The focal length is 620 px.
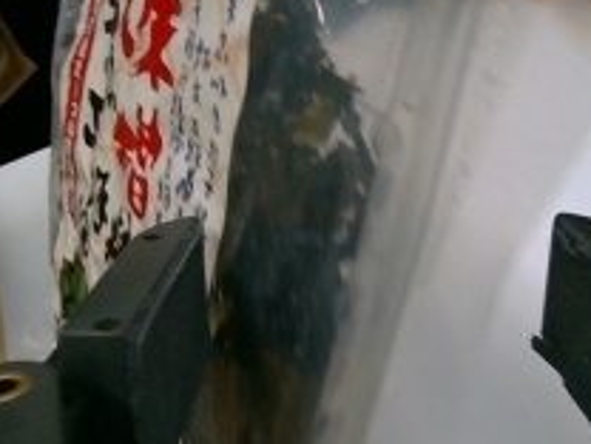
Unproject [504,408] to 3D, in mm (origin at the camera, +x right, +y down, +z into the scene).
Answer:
(93, 83, 272)

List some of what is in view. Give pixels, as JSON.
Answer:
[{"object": "bag", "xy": [294, 203]}]

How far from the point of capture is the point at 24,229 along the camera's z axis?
456 mm

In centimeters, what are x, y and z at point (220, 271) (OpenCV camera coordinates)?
(-1.6, 1.1, 13.5)

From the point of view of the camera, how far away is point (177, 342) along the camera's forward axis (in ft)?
0.286

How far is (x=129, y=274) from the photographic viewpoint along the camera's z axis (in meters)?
0.085

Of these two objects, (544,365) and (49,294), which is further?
(49,294)

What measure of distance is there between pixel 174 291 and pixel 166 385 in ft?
0.041

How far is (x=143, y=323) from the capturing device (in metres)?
0.075

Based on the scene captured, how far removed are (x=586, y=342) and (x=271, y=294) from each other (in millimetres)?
61

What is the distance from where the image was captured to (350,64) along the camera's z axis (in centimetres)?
11.1

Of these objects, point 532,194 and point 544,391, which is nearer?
point 544,391

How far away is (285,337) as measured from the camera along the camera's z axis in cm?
12.4

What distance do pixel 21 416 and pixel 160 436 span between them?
2.2 cm

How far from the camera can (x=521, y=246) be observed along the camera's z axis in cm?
34.1

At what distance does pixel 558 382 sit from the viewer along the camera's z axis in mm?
275

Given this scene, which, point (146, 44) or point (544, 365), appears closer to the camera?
point (146, 44)

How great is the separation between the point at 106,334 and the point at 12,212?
446mm
